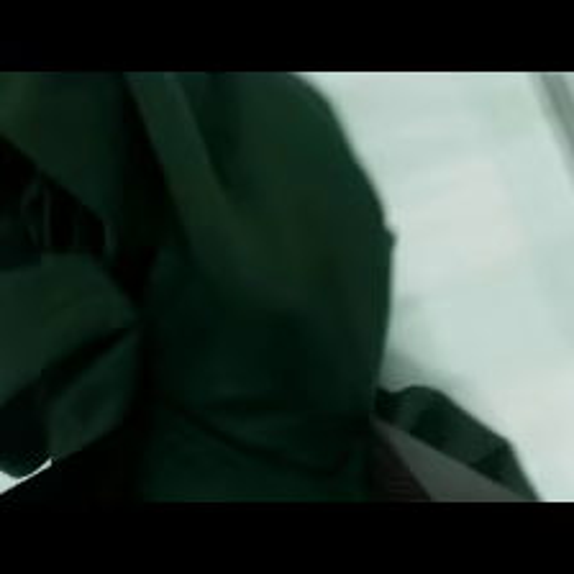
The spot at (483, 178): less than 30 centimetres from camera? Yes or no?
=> yes
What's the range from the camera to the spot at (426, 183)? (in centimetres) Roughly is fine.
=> approximately 22 centimetres
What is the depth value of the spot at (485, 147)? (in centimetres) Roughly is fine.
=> approximately 21 centimetres
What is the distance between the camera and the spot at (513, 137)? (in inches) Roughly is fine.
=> approximately 8 inches
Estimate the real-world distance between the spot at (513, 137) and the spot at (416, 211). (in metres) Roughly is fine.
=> approximately 0.04 metres
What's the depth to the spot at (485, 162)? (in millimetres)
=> approximately 213 millimetres
